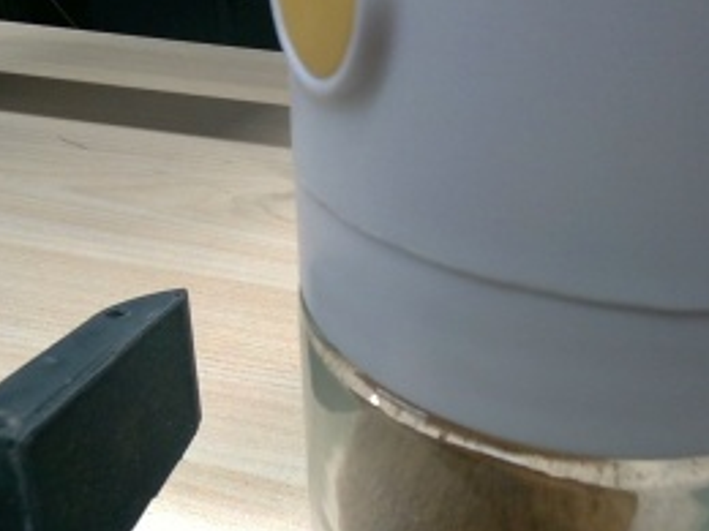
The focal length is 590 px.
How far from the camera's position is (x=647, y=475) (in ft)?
0.218

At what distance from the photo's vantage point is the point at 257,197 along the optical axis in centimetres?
39.7

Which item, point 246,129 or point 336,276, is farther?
point 246,129

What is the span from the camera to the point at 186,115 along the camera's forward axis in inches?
21.38

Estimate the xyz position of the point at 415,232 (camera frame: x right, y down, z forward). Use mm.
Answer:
(7, -3, 63)

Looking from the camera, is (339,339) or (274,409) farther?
(274,409)

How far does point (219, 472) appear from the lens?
0.207 metres

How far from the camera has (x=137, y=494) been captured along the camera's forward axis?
0.082 meters

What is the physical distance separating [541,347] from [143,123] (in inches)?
20.22

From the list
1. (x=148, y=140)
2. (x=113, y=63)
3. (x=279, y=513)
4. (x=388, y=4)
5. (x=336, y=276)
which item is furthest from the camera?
(x=113, y=63)

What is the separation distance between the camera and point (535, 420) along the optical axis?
2.61 inches

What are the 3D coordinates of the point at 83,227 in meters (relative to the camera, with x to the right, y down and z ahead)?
(-0.154, -0.022, 0.360)

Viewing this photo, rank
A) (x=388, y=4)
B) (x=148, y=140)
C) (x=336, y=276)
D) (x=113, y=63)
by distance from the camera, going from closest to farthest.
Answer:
(x=388, y=4)
(x=336, y=276)
(x=148, y=140)
(x=113, y=63)

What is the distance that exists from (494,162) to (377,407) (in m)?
0.036

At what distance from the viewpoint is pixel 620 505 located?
6.8 centimetres

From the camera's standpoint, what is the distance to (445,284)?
0.063 m

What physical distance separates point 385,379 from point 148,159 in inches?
16.42

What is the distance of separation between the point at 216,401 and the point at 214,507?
0.162 ft

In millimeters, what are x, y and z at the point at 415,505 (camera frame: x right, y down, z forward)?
(8, 32, 77)

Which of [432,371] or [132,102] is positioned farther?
[132,102]

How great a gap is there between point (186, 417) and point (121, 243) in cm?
27.0

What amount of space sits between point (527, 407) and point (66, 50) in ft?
2.674

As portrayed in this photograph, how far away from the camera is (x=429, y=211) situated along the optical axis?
0.200ft
